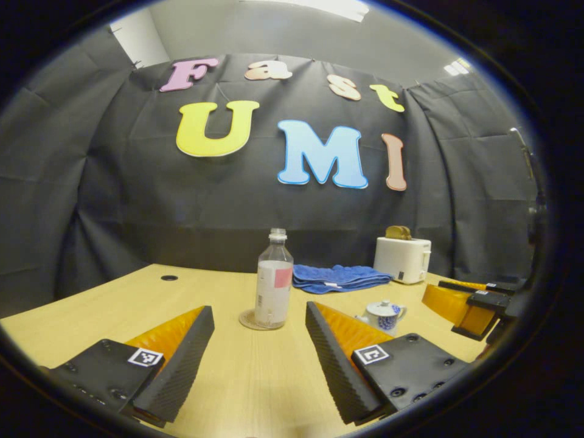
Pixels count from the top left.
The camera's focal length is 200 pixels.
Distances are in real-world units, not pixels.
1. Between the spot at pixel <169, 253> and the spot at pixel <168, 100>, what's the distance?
0.863 meters
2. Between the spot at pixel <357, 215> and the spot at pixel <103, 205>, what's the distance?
1.105 meters
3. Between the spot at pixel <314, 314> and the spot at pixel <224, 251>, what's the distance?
0.625 meters
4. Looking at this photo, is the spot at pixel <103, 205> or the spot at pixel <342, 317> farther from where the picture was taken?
the spot at pixel <103, 205>
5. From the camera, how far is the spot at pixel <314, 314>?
0.127 meters
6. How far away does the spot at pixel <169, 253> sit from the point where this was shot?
0.642 meters
